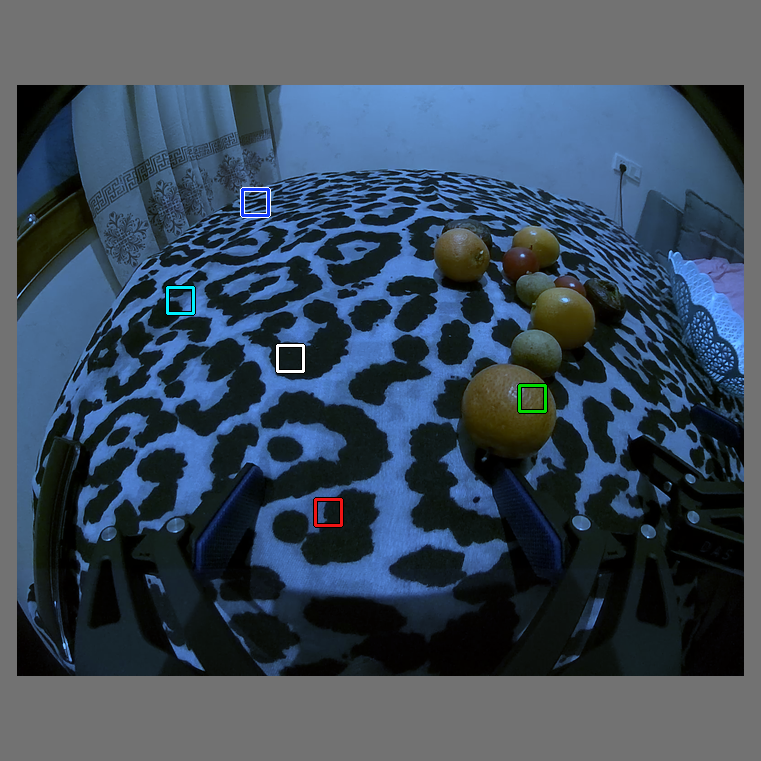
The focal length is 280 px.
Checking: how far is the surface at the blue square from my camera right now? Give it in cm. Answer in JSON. {"estimate_cm": 32.0}
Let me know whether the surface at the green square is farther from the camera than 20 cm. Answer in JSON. {"estimate": false}
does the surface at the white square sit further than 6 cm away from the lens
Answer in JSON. {"estimate": true}
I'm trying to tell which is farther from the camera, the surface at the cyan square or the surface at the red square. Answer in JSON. {"estimate": "surface at the cyan square"}
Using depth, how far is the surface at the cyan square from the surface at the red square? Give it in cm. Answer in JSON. {"estimate_cm": 19.7}
